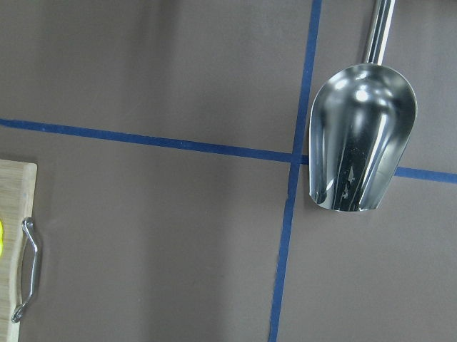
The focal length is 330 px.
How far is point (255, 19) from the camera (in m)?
0.361
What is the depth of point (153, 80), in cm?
36.9
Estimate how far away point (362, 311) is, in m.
0.352
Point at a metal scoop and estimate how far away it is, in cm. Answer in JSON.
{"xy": [360, 136], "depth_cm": 32.4}
